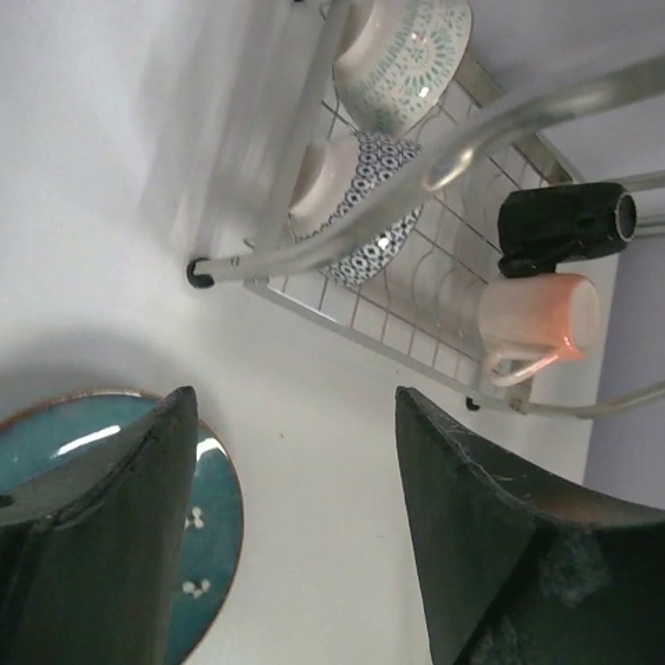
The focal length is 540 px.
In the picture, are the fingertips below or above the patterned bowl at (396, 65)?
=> In the picture, the fingertips are below the patterned bowl at (396, 65).
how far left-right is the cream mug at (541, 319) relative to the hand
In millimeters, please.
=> From here, 226 millimeters right.
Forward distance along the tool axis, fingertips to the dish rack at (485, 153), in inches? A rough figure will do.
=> About 5 inches, forward only.
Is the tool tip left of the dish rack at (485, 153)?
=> Yes
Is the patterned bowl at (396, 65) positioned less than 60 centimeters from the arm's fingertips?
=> Yes
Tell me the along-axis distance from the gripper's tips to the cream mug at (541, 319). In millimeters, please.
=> About 250 millimeters along the axis.
